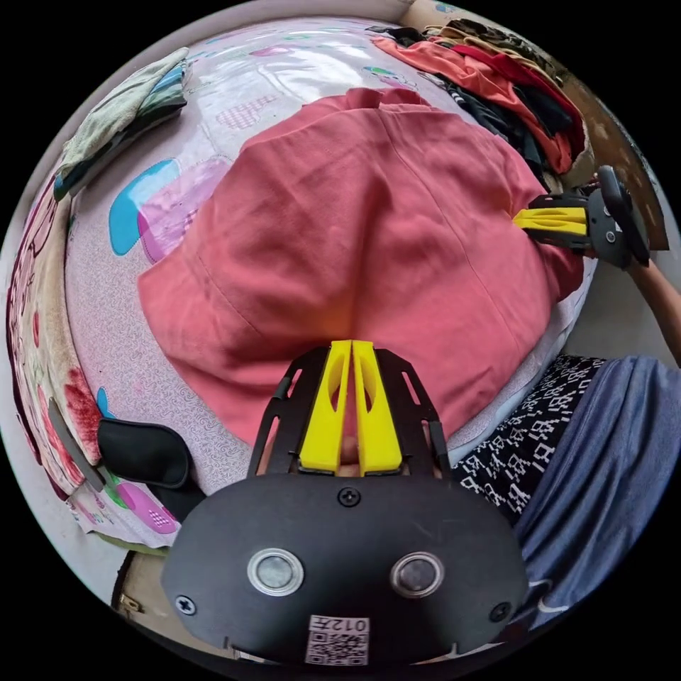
1. hey which is further back, the surface at x=379, y=186 or the surface at x=391, y=414
[a] the surface at x=391, y=414 [b] the surface at x=379, y=186
[b]
2. Is the surface at x=262, y=406 in excess of 20 cm from the lens?
[a] No [b] Yes
[a]
3. What depth would a depth sensor at the camera report for the surface at x=416, y=322?
[a] 81.7 cm [b] 38.5 cm [c] 18.1 cm
[c]
4. need distance the surface at x=391, y=414 to the surface at x=474, y=360
[a] 26.6 cm [b] 16.0 cm
[b]
5. which is nearer, the surface at x=368, y=450 or the surface at x=476, y=243
[a] the surface at x=368, y=450 [b] the surface at x=476, y=243
[a]
6. At what distance from the camera does the surface at x=474, y=360 appear?
[a] 18.4 cm [b] 10.9 cm [c] 30.8 cm
[a]
7. In three-dimensional space, how far apart are the surface at x=262, y=406 and the surface at x=476, y=243?
[a] 16.8 cm [b] 9.8 cm [c] 28.8 cm
[c]
